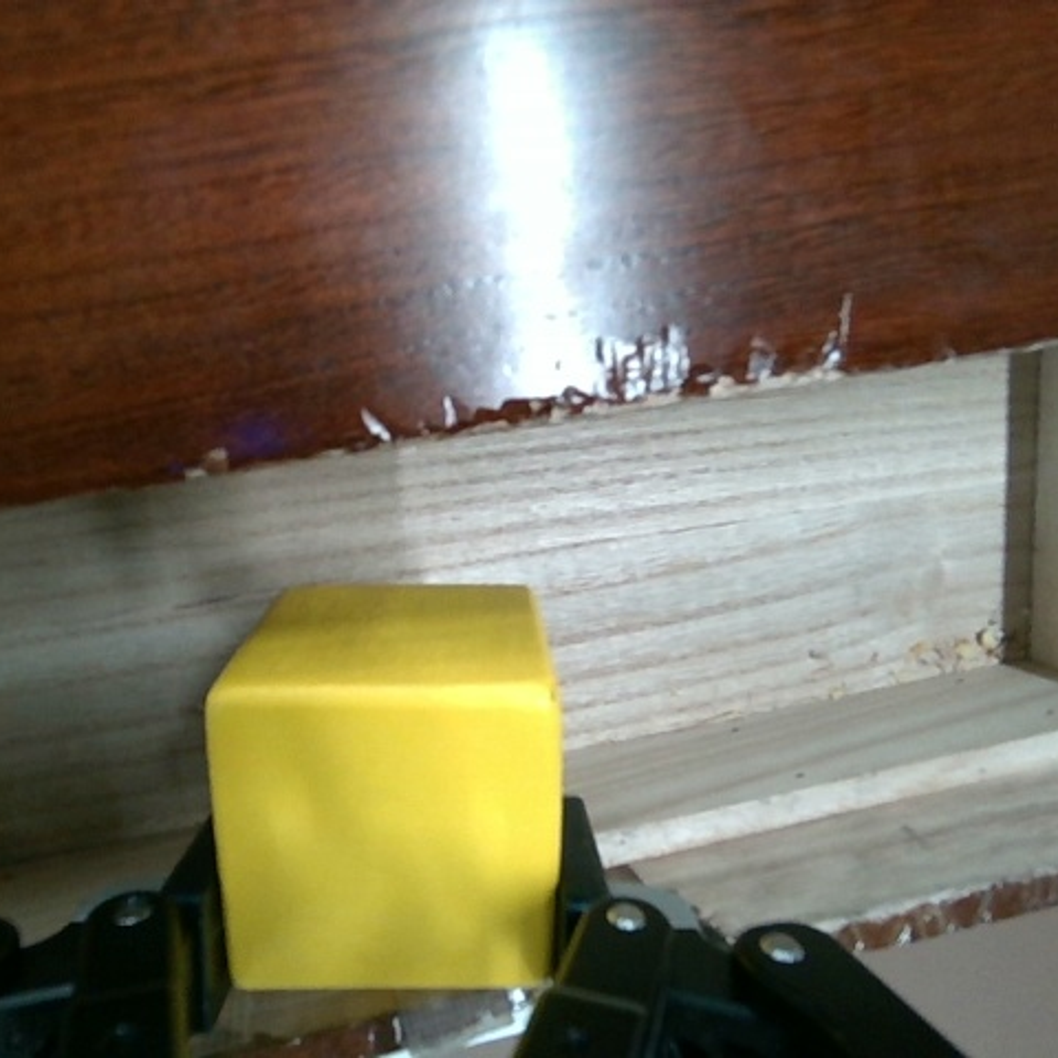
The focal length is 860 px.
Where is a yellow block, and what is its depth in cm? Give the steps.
Position in the image: (386, 717)
Opposite edges: (212, 787), (560, 787)
Apparent span = 560 - 212 = 348 px
Actual span: about 4.8 cm
Distance = focal length * actual span / apparent span = 860 * 4.8 / 348 = 11.9 cm
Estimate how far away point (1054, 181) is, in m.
0.124
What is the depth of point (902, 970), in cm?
34.3
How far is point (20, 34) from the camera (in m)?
0.098
